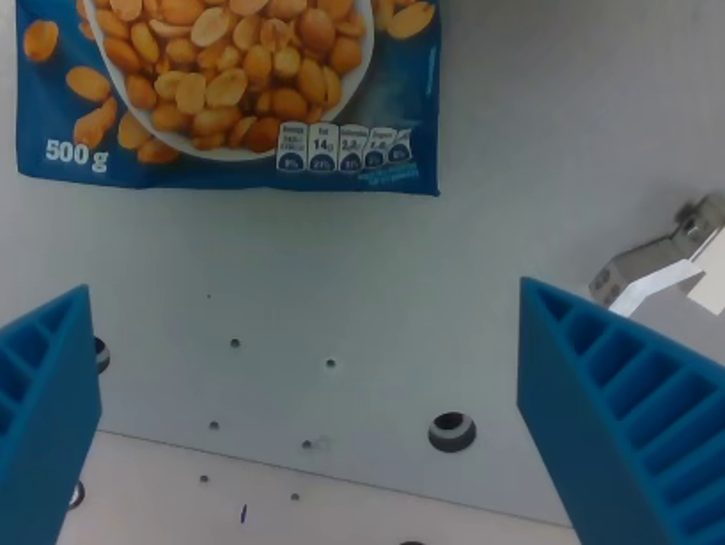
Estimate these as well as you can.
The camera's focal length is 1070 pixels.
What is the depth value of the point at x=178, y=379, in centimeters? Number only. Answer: 44.7
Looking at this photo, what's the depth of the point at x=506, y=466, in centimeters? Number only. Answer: 47.8
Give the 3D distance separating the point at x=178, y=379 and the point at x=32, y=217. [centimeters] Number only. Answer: 9.2
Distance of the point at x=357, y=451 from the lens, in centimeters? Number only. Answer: 47.1
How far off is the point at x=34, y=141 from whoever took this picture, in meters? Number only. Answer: 0.381
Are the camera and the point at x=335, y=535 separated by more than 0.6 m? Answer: No.
